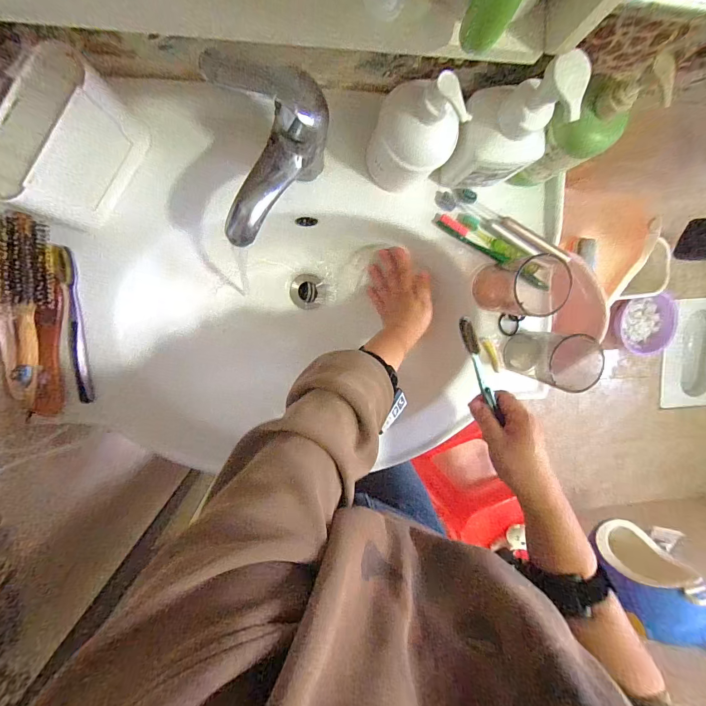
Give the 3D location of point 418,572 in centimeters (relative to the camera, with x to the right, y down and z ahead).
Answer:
(5.1, 16.8, 26.4)

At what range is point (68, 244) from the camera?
0.373 meters

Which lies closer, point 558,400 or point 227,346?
point 227,346

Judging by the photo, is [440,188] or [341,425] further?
[440,188]

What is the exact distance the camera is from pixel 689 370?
1.511 m

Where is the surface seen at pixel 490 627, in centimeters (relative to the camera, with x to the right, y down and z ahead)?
(9.1, 18.3, 23.0)

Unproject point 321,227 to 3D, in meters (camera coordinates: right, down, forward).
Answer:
(-0.048, -0.191, 0.524)

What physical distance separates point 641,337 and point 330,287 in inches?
53.66

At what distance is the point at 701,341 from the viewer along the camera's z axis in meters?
1.451

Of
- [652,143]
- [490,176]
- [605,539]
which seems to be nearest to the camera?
[490,176]

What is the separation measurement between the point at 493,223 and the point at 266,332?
36.6 centimetres

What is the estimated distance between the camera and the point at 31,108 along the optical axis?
10.81 inches

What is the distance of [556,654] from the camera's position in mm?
209

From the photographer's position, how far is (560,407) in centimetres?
144.5

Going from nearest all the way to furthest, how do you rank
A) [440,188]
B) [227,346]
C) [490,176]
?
[490,176]
[440,188]
[227,346]

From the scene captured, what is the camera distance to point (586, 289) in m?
0.641

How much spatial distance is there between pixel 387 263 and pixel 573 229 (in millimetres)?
462

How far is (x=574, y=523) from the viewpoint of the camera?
32.0 cm

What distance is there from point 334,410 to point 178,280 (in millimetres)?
308

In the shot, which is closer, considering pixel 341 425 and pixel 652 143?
pixel 341 425

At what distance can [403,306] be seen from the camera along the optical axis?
1.609 ft

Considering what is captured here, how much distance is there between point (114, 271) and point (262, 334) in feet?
0.699

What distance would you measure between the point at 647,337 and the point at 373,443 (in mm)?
1474
